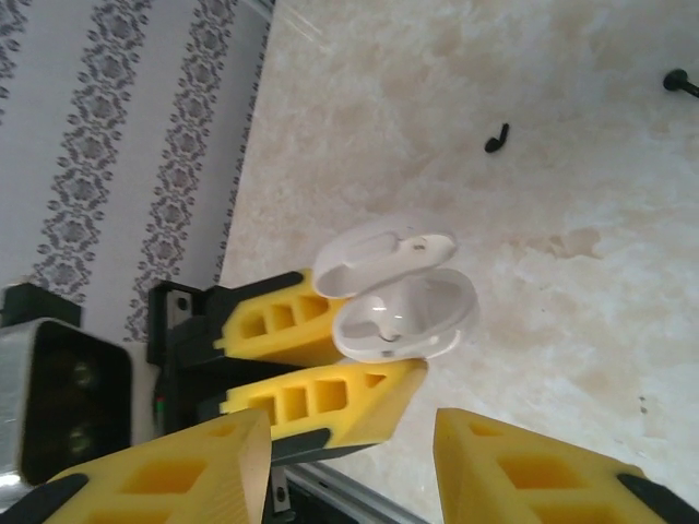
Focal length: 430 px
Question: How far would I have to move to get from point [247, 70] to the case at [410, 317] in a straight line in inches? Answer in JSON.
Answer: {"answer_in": 30.7}

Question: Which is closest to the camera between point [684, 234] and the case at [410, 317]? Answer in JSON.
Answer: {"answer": "case at [410, 317]"}

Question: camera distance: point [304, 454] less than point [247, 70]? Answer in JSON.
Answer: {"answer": true}

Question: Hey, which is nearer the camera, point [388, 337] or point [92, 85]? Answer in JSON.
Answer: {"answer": "point [388, 337]"}

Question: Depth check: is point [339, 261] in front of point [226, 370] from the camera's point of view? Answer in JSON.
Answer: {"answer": true}

